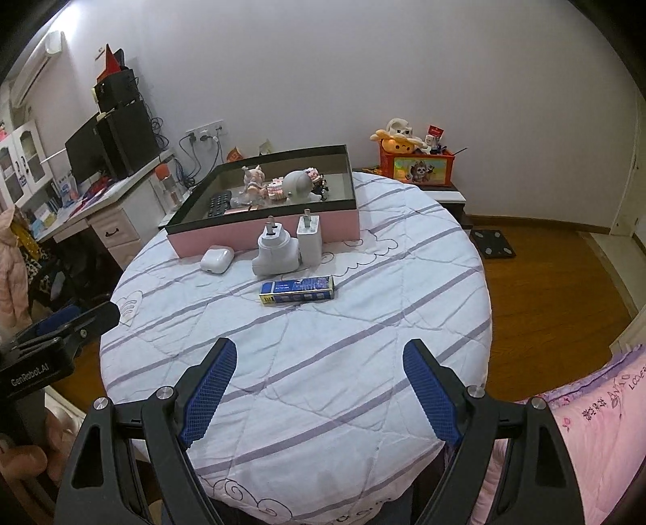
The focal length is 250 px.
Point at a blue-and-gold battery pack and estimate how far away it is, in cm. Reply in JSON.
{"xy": [296, 289], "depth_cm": 26.0}
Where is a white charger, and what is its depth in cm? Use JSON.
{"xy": [308, 240], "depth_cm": 27.7}
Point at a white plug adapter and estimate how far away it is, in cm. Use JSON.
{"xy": [276, 254], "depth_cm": 28.0}
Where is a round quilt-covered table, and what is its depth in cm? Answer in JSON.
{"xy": [302, 363], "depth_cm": 21.1}
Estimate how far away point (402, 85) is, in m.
0.88
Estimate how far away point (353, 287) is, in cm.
26.6
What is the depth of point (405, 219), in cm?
33.6
